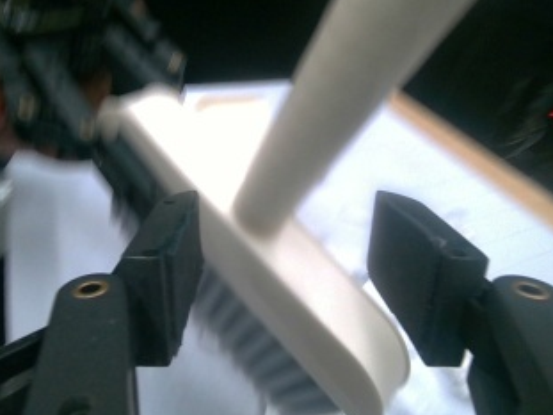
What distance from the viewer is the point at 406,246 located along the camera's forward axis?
8.9cm

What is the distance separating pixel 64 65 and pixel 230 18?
0.736 m

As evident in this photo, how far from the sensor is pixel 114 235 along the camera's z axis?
304mm

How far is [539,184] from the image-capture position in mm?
1802

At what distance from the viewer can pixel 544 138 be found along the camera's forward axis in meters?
1.764

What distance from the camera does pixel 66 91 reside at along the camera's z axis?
0.150m

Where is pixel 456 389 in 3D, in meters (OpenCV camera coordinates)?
(0.118, 0.119, 0.259)

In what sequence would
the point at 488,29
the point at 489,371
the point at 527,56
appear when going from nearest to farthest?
the point at 489,371 → the point at 488,29 → the point at 527,56

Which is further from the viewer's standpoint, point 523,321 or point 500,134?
point 500,134

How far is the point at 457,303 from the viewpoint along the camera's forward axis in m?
0.077

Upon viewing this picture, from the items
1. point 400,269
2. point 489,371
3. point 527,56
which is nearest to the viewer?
point 489,371

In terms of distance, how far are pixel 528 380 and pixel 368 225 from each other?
0.321 meters

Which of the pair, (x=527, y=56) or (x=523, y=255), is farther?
(x=527, y=56)

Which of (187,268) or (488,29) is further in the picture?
(488,29)

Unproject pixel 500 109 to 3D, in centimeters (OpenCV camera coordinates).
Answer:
(91.2, -40.0, 162.6)

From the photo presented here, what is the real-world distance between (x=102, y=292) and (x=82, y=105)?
115mm

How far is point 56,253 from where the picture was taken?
0.282 m

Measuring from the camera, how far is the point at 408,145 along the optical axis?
19.91 inches

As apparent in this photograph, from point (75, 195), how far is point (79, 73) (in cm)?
17.9

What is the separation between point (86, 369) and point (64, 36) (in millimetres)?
166

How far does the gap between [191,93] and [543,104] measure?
172.6cm

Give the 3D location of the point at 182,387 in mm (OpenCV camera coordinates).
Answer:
(-56, 107, 226)

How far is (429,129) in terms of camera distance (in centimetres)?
57.3
